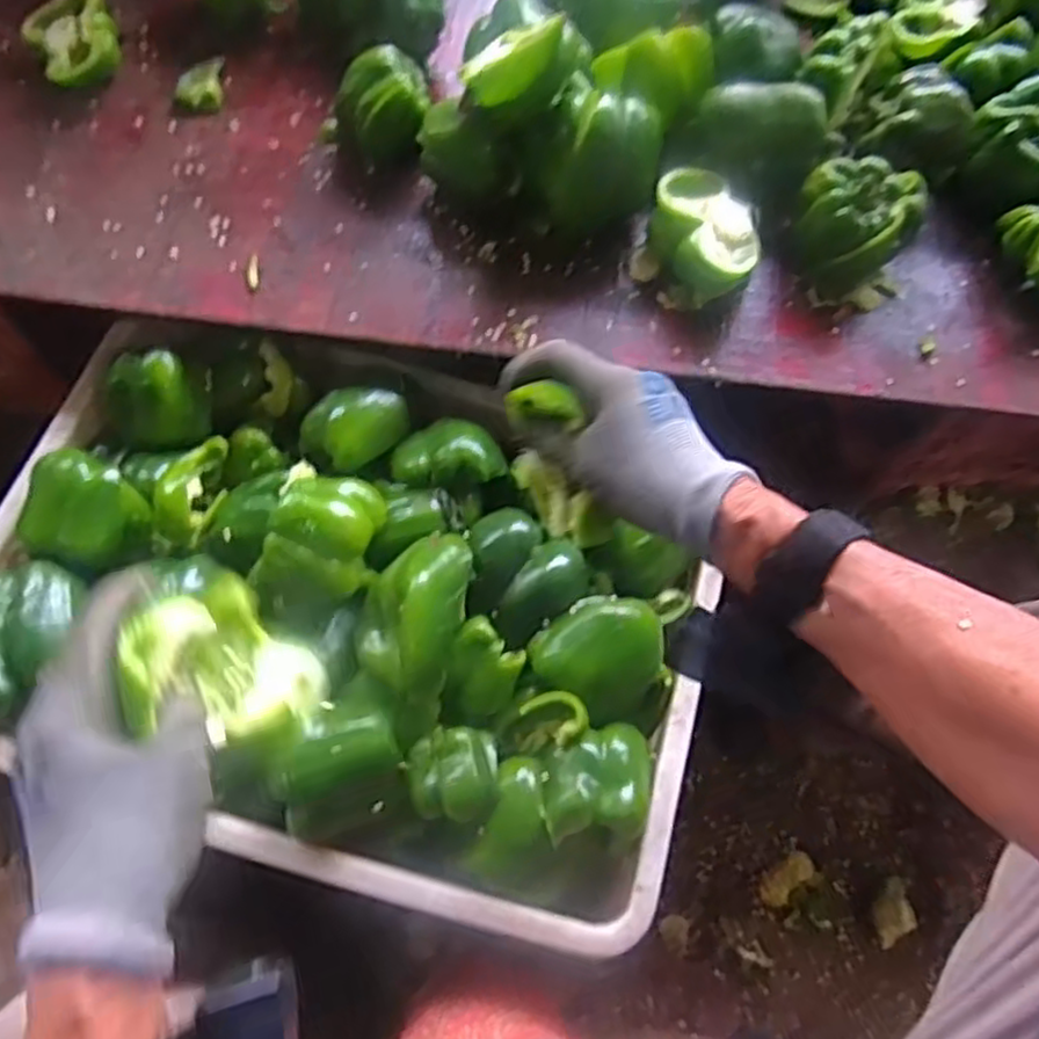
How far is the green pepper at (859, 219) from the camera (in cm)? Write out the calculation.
Edges: (838, 157), (838, 299)
True span ≈ 10.5 cm
Span in pixels = 299 − 157 = 142 px
Focal length ≈ 830 px
Distance from the camera = focal length × true span / span in pixels = 830 × 10.5 / 142 = 61.4 cm
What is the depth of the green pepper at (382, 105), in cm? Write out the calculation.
Edges: (382, 44), (382, 166)
True span ≈ 9.6 cm
Span in pixels = 166 − 44 = 122 px
Distance from the camera = focal length × true span / span in pixels = 830 × 9.6 / 122 = 65.3 cm
